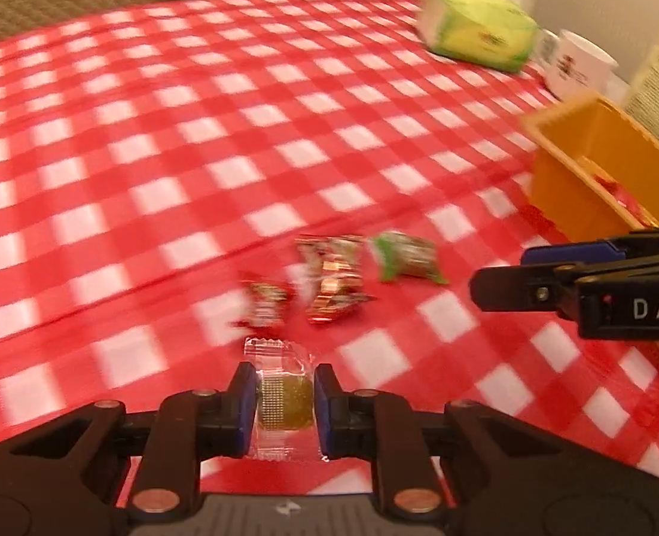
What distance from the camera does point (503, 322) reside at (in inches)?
10.27

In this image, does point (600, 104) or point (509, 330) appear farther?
point (600, 104)

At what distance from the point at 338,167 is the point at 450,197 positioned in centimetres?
8.6

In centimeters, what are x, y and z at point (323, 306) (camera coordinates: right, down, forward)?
(-0.3, 2.0, 23.5)

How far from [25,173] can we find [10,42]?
0.944ft

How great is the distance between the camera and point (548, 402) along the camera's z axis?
0.758 ft

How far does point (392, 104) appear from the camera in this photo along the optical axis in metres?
0.396

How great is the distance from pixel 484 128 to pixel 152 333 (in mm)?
355

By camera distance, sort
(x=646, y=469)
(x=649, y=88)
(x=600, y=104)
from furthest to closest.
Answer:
(x=649, y=88), (x=600, y=104), (x=646, y=469)

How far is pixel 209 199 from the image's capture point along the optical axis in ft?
0.905

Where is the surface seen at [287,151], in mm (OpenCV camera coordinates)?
(-30, -86, 322)

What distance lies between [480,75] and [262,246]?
39.5cm

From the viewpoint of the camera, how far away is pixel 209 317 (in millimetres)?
223

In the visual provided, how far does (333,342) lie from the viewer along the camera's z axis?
23.0cm

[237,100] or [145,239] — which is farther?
[237,100]

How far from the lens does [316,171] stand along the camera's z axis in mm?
313

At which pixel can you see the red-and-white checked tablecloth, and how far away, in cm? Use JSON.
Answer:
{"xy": [120, 137], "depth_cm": 30.1}

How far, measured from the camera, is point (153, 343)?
20.7 cm

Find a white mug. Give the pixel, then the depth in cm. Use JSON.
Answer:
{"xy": [578, 65], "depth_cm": 45.9}
